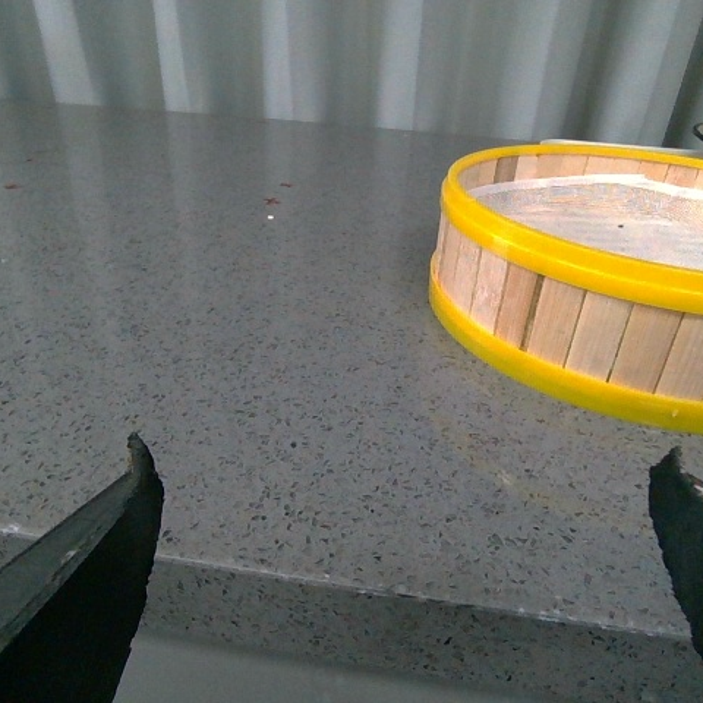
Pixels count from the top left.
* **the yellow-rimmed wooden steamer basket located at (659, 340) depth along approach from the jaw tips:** 118 mm
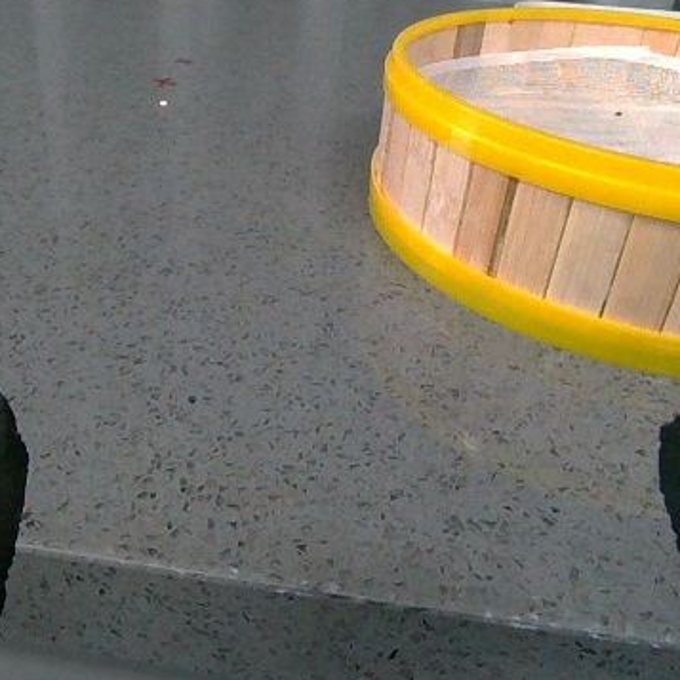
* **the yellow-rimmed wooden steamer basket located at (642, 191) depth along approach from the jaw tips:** 120 mm
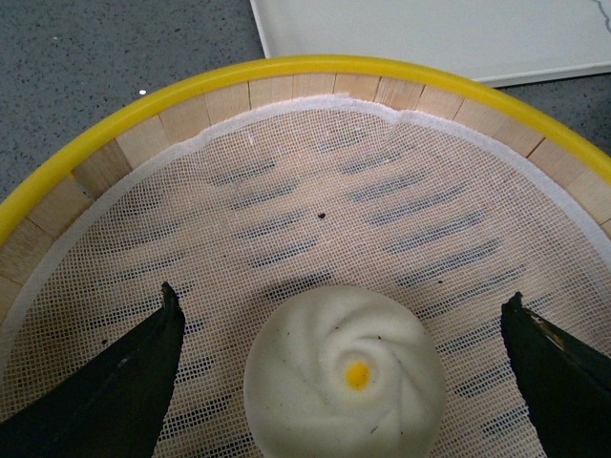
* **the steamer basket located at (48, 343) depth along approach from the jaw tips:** 6 mm
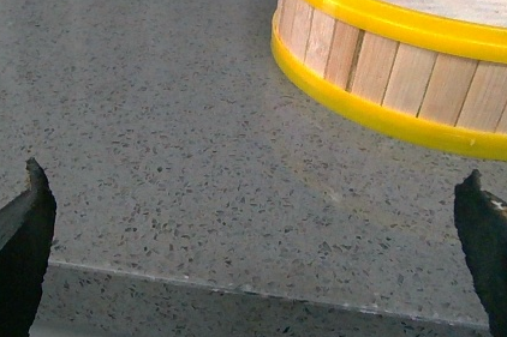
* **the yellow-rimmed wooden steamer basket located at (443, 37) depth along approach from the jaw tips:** 120 mm
